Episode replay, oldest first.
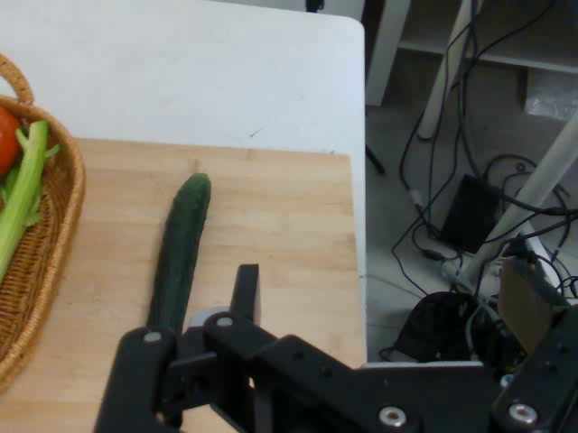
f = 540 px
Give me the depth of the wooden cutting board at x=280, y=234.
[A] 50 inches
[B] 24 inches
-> B
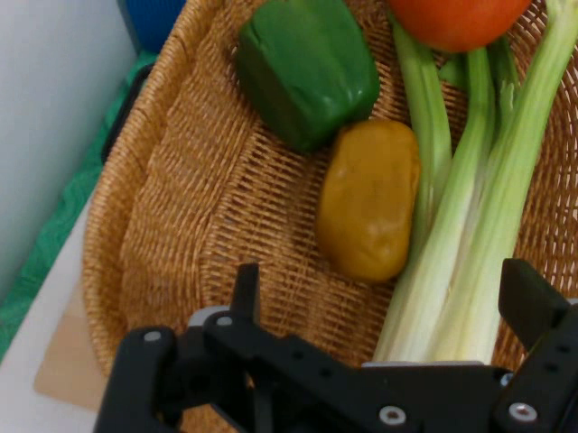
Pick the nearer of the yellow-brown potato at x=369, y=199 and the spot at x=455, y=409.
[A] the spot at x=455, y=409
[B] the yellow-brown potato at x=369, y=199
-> A
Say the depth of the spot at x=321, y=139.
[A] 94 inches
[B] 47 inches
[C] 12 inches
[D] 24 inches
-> C
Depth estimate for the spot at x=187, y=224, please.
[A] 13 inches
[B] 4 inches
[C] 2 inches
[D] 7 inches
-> A
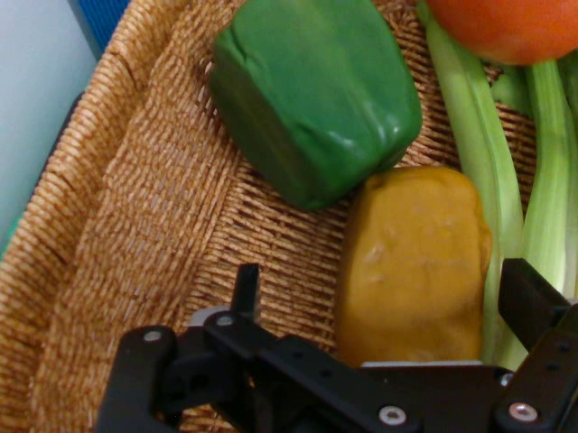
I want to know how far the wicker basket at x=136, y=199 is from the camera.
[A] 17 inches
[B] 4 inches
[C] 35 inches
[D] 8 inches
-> D
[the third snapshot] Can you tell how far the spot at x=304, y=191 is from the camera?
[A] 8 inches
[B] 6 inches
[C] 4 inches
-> A
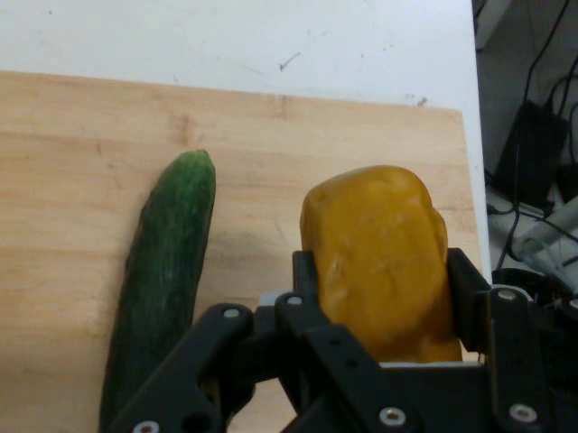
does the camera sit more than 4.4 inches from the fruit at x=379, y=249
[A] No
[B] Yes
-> B
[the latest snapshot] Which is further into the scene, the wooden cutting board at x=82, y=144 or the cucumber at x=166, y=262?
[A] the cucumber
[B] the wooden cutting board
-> B
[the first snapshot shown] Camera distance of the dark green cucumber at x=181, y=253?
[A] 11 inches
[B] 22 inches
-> B
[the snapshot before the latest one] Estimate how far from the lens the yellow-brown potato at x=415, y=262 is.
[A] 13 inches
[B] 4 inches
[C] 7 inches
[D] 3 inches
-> C
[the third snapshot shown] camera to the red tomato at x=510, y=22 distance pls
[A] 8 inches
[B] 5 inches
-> A
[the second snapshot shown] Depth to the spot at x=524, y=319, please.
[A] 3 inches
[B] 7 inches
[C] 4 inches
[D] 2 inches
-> B
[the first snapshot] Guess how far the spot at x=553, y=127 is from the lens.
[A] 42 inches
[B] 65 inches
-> B
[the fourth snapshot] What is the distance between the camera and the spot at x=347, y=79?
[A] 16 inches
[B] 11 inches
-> A
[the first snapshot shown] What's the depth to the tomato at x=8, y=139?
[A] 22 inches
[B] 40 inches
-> A
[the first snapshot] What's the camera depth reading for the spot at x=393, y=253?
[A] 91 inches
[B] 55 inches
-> B
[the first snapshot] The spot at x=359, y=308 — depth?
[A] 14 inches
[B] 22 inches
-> B
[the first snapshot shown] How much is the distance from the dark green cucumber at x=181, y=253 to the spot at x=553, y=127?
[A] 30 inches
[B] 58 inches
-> B
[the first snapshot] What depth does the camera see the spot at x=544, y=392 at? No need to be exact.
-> 4 inches
